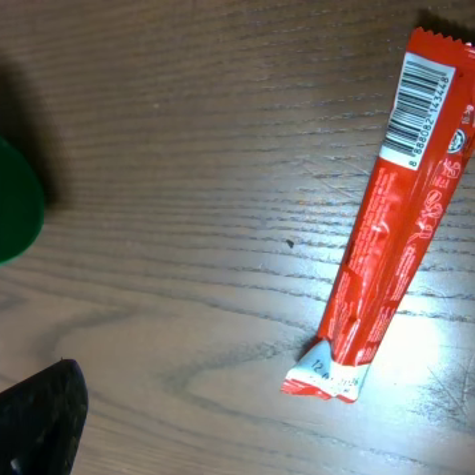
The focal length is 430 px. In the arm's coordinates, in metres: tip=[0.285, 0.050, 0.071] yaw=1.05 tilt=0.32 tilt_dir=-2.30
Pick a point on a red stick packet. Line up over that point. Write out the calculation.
Red stick packet: at (407, 228)
Going straight down, the gripper lands at: (358, 265)
Error right in the picture ≈ 0.016 m
Error up in the picture ≈ 0.017 m
Picture right, in the arm's axes = (cos(yaw), sin(yaw)) = (cos(1.05), sin(1.05)) = (0.498, 0.867)
Picture up, in the arm's axes = (-sin(yaw), cos(yaw)) = (-0.867, 0.498)
Move = error right · picture right + error up · picture up = 0.016 · (0.498, 0.867) + 0.017 · (-0.867, 0.498) = (-0.007, 0.022) m
New position = tip + move = (0.285, 0.050) + (-0.007, 0.022) = (0.278, 0.072) m
Distance to move = √((-0.007)² + 0.022²) = 0.023 m
Lined up to begin with (within 0.02 m)? 0.023 ≥ 0.02, so no
